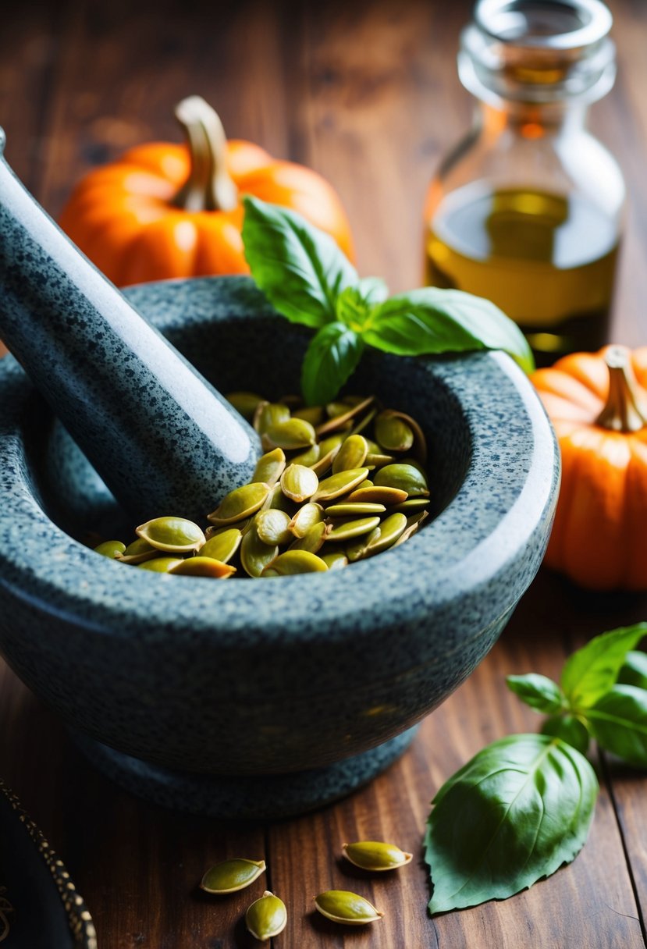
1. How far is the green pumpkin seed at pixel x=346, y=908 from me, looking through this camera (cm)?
~37.9 cm
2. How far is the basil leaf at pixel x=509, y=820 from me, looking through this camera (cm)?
~38.7 cm
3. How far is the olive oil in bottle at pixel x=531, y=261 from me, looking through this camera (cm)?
~52.3 cm
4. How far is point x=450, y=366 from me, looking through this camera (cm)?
~40.9 cm
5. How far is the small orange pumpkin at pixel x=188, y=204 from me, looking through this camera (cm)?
~53.9 cm
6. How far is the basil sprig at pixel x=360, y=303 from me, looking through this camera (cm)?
~42.4 cm
